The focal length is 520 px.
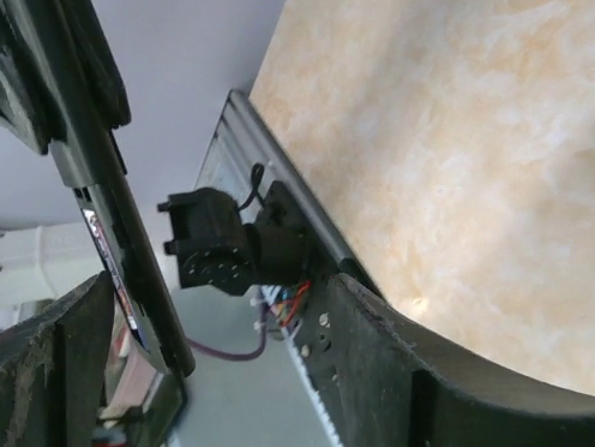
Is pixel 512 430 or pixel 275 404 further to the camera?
pixel 275 404

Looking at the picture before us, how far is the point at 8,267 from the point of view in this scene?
403mm

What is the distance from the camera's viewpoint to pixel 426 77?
1.403 feet

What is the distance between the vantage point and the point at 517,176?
353mm

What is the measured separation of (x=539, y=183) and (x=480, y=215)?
47mm

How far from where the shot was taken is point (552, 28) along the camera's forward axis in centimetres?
34.1

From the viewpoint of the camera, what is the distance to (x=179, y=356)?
0.147 m

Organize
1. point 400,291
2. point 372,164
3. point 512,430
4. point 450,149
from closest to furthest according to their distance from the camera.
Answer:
point 512,430, point 450,149, point 400,291, point 372,164

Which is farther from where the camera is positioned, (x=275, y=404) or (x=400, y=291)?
(x=275, y=404)

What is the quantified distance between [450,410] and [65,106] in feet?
0.360

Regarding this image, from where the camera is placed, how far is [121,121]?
0.136 m

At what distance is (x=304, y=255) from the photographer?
527 mm

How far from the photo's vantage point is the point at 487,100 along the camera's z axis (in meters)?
0.377

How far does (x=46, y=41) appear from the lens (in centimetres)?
12.1

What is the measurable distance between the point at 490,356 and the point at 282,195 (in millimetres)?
287

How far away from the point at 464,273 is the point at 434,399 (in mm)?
323

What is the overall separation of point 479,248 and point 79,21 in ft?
1.018

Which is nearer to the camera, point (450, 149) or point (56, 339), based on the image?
point (56, 339)

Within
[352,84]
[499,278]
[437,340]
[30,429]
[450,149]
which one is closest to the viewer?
[30,429]

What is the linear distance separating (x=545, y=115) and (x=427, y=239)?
12.1 centimetres

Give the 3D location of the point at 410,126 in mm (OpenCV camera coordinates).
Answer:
(91, -79, 437)

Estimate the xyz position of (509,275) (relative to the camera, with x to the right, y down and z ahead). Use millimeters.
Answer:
(135, 33, 353)

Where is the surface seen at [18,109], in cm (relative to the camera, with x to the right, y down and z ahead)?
(-7.2, -2.9, 12.5)
